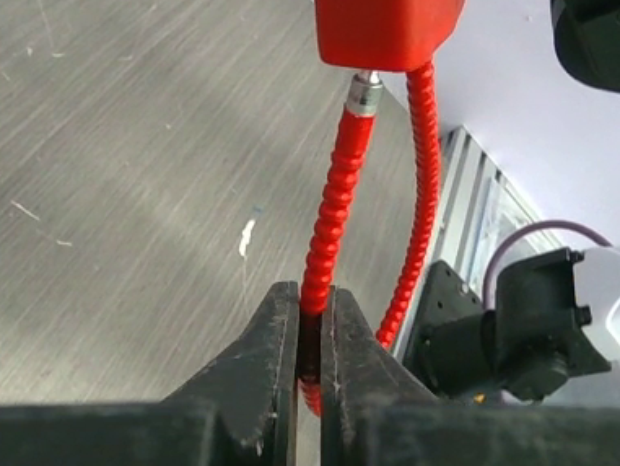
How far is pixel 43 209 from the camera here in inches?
13.76

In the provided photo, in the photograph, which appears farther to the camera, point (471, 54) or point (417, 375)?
point (471, 54)

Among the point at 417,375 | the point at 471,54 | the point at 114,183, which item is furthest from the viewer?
the point at 471,54

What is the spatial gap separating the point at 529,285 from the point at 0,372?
1.099 feet

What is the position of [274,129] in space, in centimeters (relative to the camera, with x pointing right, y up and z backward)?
(-2.8, 8.2, -50.9)

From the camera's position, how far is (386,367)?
0.311 ft

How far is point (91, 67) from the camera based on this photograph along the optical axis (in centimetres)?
40.7

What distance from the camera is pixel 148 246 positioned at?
388 millimetres

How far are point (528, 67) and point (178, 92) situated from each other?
0.39 meters

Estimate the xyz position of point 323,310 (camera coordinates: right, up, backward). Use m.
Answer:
(0.003, -0.015, -0.125)

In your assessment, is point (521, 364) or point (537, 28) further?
point (537, 28)

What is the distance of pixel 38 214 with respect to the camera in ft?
1.14

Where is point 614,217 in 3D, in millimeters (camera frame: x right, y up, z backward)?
(362, 18, -752)

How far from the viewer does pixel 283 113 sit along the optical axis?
0.52 meters

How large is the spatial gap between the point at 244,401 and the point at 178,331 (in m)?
0.31

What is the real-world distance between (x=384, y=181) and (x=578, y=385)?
32.7 cm

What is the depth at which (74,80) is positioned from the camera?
0.40 metres

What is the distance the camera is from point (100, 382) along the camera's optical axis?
1.106 feet

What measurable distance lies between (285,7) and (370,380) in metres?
0.55

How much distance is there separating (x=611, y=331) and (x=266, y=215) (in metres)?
0.24

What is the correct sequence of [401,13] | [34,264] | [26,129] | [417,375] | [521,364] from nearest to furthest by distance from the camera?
[401,13], [34,264], [26,129], [521,364], [417,375]

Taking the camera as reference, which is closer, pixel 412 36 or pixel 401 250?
pixel 412 36

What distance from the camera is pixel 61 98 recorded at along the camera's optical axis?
0.38 metres
